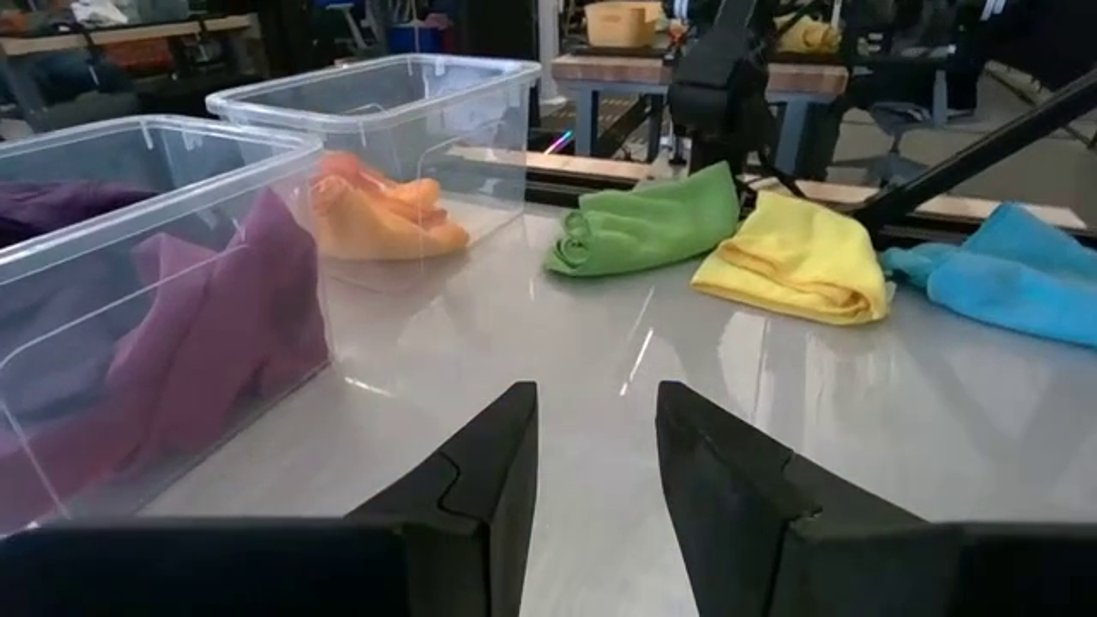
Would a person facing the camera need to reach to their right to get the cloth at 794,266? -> No
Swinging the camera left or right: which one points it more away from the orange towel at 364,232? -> Right
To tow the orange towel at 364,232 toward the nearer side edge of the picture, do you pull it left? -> Yes
